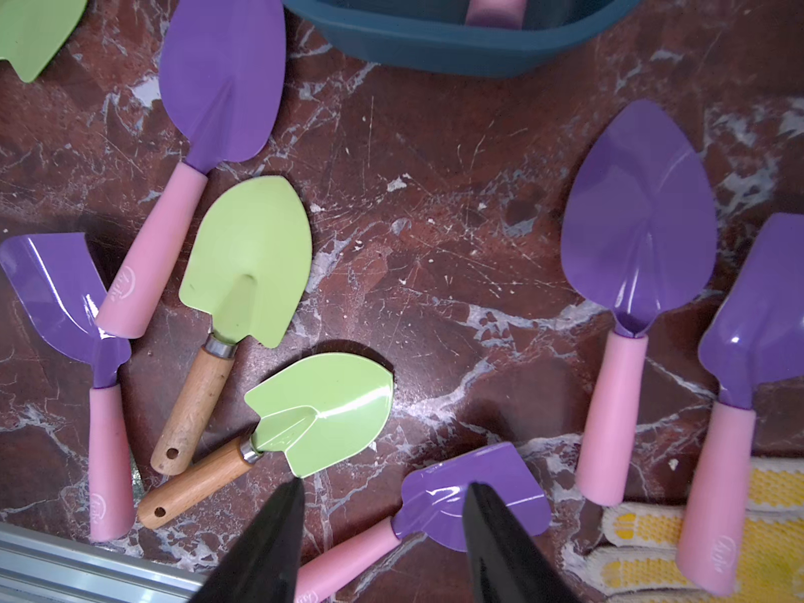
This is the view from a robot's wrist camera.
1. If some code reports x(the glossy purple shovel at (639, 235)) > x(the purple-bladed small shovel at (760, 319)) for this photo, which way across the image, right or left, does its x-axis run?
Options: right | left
left
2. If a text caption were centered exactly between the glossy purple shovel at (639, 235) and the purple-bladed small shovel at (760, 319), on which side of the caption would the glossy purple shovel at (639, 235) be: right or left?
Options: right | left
left
